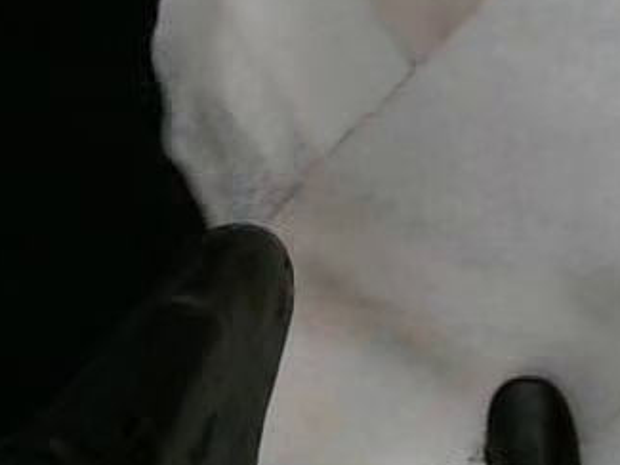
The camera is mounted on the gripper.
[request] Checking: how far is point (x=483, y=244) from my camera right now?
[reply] About 620mm
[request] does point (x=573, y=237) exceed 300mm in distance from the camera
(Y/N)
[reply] Y
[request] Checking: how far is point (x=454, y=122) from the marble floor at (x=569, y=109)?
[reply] About 95mm
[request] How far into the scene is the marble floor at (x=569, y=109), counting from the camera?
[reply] About 598mm
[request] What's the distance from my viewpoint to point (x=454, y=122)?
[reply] About 633mm
